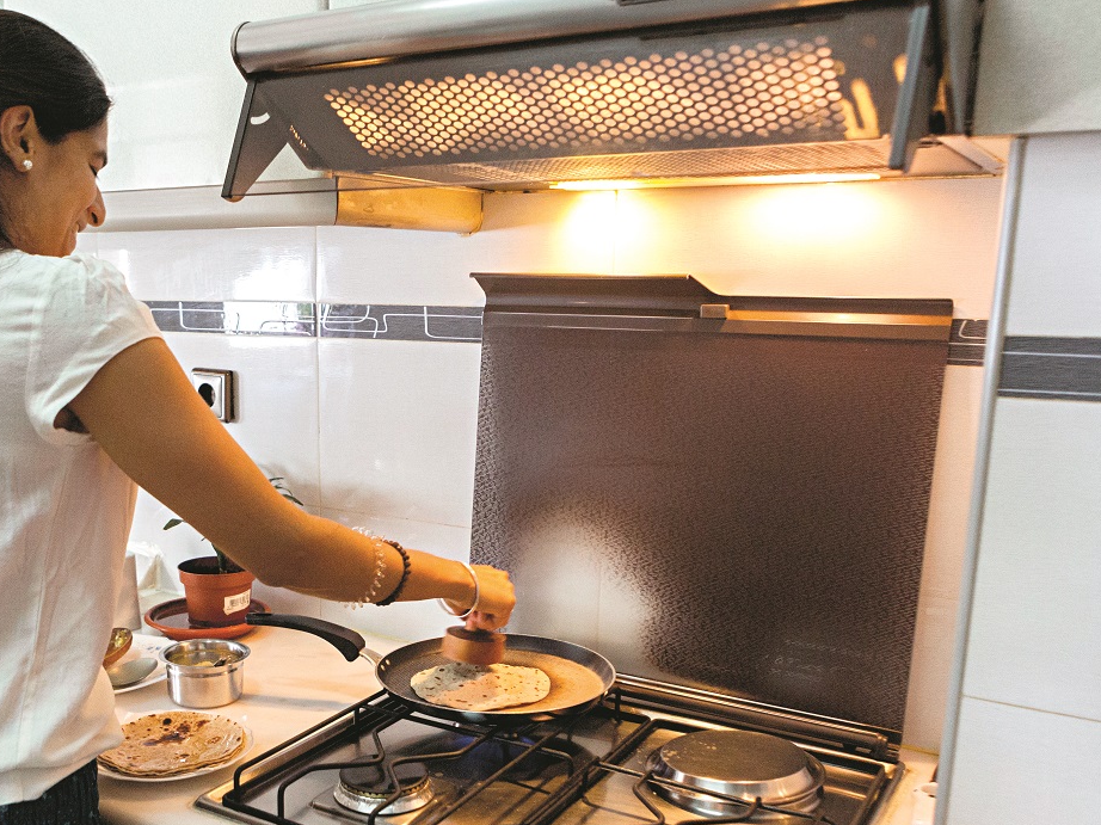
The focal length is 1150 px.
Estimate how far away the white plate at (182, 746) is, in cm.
126.3
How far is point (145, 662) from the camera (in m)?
1.676
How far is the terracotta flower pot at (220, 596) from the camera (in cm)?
168.8
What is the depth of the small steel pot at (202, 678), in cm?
146.9
